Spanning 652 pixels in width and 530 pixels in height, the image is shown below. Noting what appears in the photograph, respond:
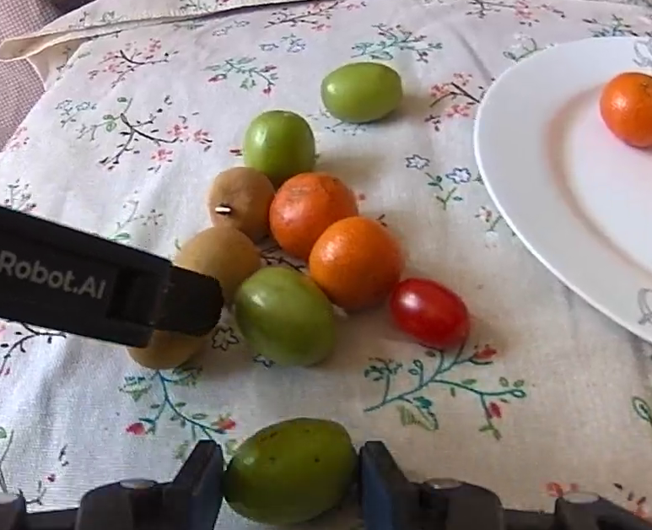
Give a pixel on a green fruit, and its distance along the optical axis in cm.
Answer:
(287, 471), 13.1 cm

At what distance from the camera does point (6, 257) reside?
96 millimetres

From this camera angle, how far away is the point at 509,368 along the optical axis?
188 mm

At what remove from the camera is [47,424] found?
0.665 feet

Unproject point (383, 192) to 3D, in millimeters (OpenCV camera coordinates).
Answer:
(23, -29, 253)

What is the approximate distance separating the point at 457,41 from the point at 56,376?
10.30 inches

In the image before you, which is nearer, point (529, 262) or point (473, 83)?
point (529, 262)

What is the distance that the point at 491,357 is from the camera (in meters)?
0.192

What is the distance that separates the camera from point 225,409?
0.644 ft

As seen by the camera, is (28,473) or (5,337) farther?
(5,337)

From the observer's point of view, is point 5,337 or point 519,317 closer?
point 519,317

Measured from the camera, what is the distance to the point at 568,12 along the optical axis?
0.347 meters

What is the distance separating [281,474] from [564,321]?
0.366 feet

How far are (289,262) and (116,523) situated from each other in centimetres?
16.1

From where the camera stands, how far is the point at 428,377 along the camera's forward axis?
7.54 inches

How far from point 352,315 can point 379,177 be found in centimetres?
7.3

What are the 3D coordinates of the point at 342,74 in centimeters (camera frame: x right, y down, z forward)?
(0.8, -8.7, 27.8)

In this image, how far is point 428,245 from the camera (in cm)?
23.0
